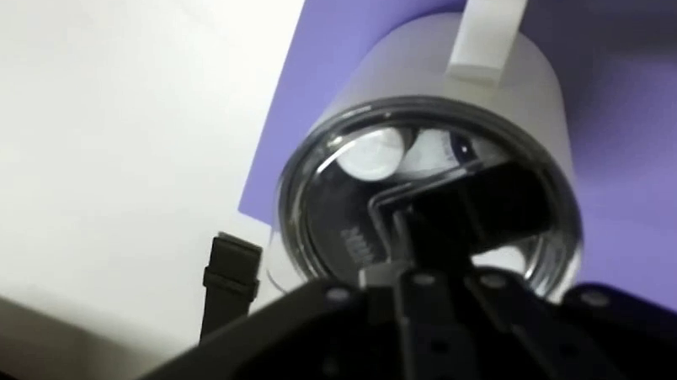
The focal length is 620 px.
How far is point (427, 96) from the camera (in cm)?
15.8
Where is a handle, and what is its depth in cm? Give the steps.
Position in the image: (489, 18)
Edges: (463, 12), (518, 29)
Apparent span = √((518 − 463)² + (29 − 12)²) = 58 px
Real span ≈ 1.5 cm
Depth = focal length × real span / apparent span = 620 × 1.5 / 58 = 16.0 cm
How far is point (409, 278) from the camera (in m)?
0.127
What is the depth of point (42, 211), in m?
0.361
